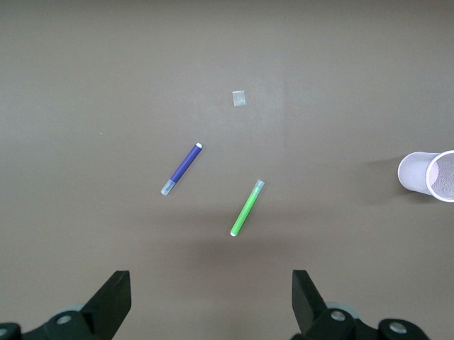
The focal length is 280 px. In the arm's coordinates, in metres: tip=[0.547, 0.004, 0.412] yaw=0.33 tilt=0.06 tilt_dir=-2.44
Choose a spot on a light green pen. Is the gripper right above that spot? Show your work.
Light green pen: at (250, 203)
Where the gripper would land: (236, 180)
Gap right in the picture ≈ 0.028 m
Gap up in the picture ≈ -0.048 m
Picture right, in the arm's axes = (cos(yaw), sin(yaw)) = (cos(0.33), sin(0.33)) = (0.946, 0.324)
Picture up, in the arm's axes = (-sin(yaw), cos(yaw)) = (-0.324, 0.946)
Move = gap right · picture right + gap up · picture up = 0.028 · (0.946, 0.324) + (-0.048) · (-0.324, 0.946) = (0.042, -0.036) m
Target = tip + move = (0.547, 0.004) + (0.042, -0.036) = (0.589, -0.032) m
Length of the move = √(0.042² + (-0.036)²) = 0.055 m
Lined up (within 0.02 m)? 0.055 ≥ 0.02, so no
